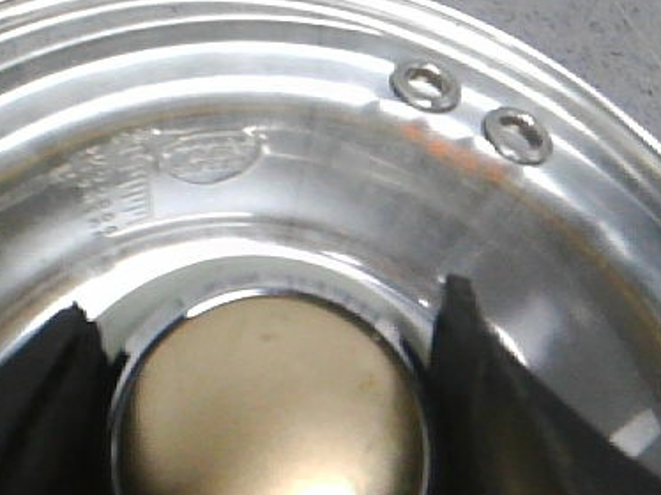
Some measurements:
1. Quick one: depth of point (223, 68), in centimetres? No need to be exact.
18cm
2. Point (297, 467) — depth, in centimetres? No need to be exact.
11cm
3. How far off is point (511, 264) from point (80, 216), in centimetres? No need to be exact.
10cm
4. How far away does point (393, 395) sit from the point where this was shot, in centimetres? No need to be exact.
11cm
